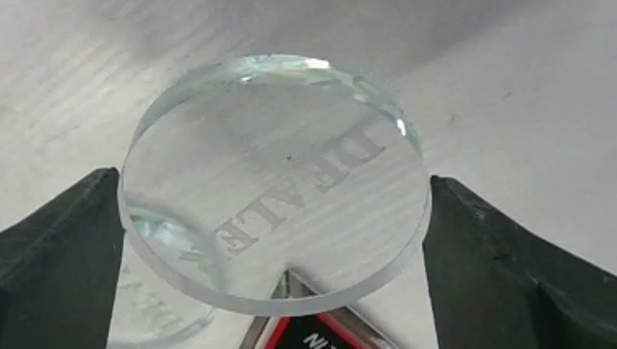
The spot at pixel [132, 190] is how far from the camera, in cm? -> 14.6 cm
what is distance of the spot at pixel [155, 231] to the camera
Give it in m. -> 0.152 m
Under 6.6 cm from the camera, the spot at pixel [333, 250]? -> No
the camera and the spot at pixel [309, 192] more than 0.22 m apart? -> No
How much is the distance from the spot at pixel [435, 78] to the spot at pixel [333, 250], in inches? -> 2.1 in
